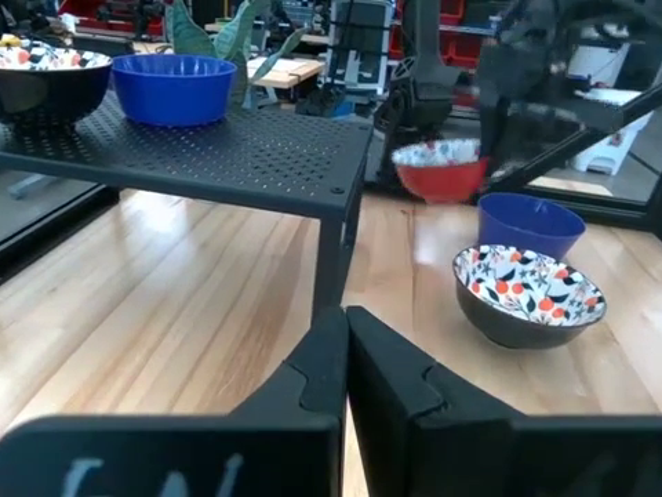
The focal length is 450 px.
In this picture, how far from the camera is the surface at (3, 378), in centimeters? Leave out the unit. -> 29.7
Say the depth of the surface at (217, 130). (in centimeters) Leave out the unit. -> 39.9
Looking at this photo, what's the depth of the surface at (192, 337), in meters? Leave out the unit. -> 0.357
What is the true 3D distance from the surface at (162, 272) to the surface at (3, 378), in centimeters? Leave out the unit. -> 16.3
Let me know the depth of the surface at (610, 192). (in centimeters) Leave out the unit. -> 71.1
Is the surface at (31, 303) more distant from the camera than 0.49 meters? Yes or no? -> No.
